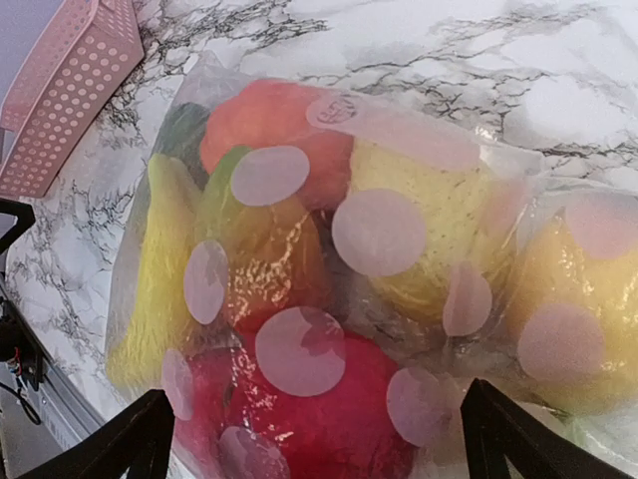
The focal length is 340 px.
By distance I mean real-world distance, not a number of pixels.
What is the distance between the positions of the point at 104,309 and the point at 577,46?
0.429 metres

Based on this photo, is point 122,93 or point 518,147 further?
point 122,93

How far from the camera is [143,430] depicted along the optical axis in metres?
0.074

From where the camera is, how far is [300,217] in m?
0.104

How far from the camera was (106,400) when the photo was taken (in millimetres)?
272

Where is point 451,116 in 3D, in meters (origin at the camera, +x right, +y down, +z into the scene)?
(0.078, -0.068, 0.174)

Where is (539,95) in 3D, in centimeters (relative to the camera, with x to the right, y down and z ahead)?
(12.8, -7.9, 15.3)

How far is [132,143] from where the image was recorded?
296 millimetres

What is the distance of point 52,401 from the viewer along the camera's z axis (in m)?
0.327

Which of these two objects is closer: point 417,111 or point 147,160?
point 417,111

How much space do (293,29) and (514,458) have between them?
0.914 ft

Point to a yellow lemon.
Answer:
(424, 235)

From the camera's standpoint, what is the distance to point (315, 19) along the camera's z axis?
22.3cm

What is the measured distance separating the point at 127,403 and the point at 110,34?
356 millimetres

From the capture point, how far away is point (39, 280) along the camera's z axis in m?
0.367

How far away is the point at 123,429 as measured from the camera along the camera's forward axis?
6.6 centimetres

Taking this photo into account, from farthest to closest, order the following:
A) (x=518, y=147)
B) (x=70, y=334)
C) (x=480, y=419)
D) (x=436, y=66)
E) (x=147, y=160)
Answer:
(x=70, y=334) → (x=147, y=160) → (x=436, y=66) → (x=518, y=147) → (x=480, y=419)

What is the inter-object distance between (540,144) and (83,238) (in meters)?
0.408
